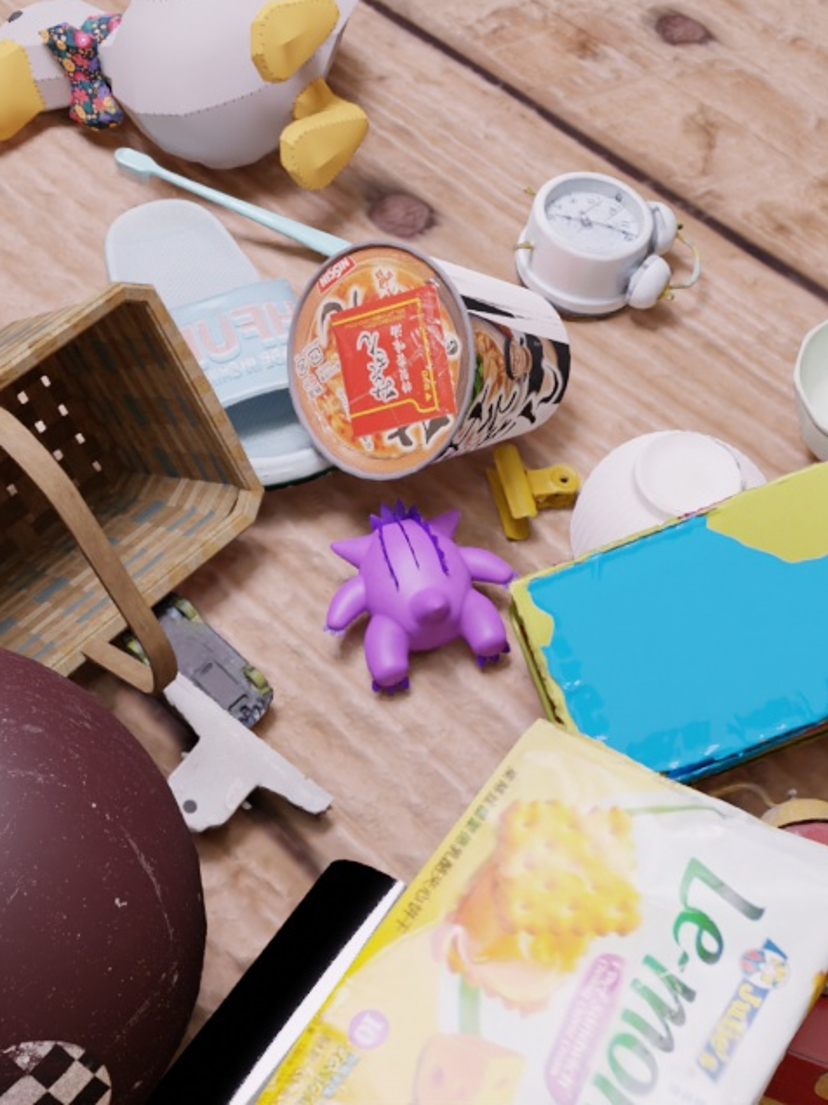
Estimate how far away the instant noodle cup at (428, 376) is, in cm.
87.0
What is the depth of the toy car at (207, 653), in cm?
80.8
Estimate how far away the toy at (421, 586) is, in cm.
83.1
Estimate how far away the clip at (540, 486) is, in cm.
89.3
